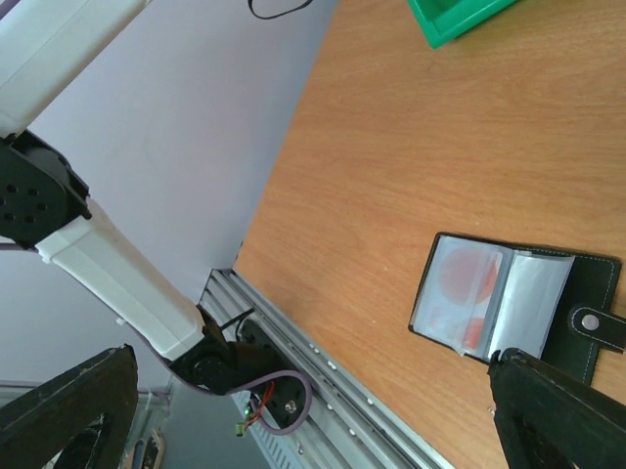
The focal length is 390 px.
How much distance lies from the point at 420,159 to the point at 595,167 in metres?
0.18

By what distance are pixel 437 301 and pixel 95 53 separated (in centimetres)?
36.0

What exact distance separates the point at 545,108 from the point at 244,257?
0.53 metres

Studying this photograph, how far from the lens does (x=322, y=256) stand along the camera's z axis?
536 millimetres

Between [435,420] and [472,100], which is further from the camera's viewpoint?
[472,100]

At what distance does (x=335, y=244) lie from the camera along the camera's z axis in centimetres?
52.1

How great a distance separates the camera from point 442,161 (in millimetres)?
415

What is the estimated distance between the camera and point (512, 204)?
0.34 meters

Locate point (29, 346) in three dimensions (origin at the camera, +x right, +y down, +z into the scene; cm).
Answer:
(-49.8, 20.4, 67.5)

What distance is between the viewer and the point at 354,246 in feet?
1.60

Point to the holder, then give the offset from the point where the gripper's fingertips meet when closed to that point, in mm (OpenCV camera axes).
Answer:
(509, 305), offset (161, 26, 215)

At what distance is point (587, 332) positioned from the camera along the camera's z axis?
24.1cm

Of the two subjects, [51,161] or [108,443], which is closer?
[108,443]

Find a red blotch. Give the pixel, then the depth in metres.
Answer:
(460, 278), 0.342 metres

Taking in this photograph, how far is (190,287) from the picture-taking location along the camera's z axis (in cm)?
80.1

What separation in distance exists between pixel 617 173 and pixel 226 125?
24.66 inches

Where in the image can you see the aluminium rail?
(323, 352)

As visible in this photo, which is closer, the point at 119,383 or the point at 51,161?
the point at 119,383

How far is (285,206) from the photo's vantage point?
653 millimetres

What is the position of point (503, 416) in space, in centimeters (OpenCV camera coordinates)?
(4.5, 4.3, 8.8)
